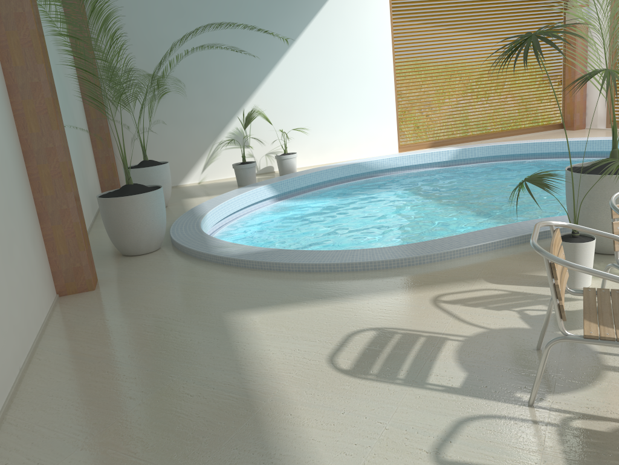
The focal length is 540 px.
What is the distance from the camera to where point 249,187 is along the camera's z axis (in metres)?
8.41

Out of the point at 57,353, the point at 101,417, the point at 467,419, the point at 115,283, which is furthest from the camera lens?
the point at 115,283

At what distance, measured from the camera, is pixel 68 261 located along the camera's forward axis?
4486 mm

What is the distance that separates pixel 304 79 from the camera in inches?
395

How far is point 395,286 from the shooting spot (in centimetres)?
397

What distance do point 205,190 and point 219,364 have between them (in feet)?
20.6

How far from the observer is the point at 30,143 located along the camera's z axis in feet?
13.8

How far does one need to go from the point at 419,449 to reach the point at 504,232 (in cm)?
294

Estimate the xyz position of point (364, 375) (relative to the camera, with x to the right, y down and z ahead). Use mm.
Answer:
(286, 747, 2800)

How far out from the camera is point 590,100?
37.4 feet

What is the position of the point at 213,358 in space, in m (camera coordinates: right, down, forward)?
(-0.57, 0.74, 3.17)

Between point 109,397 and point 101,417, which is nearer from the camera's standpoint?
point 101,417

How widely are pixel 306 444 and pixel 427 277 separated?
2073 mm

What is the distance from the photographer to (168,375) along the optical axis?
3.02 meters

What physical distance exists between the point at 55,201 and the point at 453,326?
324 cm

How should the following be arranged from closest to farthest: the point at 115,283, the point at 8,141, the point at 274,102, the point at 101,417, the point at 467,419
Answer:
the point at 467,419, the point at 101,417, the point at 8,141, the point at 115,283, the point at 274,102

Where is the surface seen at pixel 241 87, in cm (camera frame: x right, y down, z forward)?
(-123, -263, 973)

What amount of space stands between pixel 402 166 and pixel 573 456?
27.4ft

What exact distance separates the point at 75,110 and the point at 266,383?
249 inches

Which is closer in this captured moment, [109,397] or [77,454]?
[77,454]

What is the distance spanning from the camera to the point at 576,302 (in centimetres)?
338

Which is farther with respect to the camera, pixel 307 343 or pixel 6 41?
pixel 6 41

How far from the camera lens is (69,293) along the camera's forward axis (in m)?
4.55
